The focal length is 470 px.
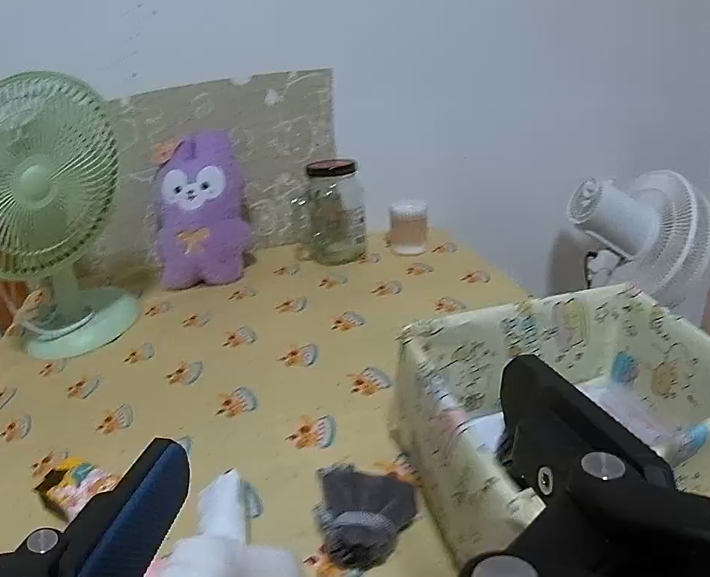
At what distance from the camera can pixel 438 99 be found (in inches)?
29.01

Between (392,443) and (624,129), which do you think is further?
(624,129)

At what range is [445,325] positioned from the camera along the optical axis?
0.294 meters

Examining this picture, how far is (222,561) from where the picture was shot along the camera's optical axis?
0.193 metres

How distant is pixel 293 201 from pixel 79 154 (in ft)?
1.254

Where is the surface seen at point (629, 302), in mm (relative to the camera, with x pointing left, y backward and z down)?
(-214, -321, 9)

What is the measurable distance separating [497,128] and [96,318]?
0.714m

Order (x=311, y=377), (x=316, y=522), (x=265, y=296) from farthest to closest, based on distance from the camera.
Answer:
(x=265, y=296)
(x=311, y=377)
(x=316, y=522)

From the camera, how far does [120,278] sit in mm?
681

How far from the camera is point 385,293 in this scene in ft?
1.869

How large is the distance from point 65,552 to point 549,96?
3.042 feet

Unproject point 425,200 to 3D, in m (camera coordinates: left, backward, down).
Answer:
(-0.122, -0.802, -0.154)

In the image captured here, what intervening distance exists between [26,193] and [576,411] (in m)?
0.481

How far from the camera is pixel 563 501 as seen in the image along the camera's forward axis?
0.059 meters

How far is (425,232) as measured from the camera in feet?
2.266

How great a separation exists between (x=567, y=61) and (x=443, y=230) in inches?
16.86

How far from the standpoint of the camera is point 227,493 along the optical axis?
0.275 metres

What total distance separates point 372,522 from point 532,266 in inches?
31.43

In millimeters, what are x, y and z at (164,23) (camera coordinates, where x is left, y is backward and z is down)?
(291, -581, -400)

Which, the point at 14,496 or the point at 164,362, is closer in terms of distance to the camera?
the point at 14,496

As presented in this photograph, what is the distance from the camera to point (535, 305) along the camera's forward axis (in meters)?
0.308

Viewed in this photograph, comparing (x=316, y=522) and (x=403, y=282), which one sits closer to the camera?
(x=316, y=522)

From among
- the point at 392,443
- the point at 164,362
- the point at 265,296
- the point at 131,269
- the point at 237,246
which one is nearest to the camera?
the point at 392,443
